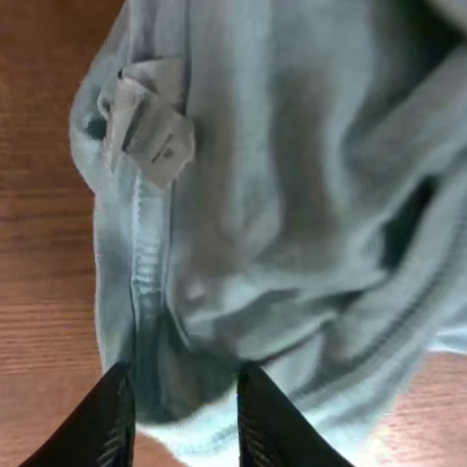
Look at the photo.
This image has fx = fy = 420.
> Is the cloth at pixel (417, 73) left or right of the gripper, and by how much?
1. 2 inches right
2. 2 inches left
1
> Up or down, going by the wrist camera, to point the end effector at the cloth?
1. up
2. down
1
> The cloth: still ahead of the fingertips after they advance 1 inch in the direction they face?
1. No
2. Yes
2
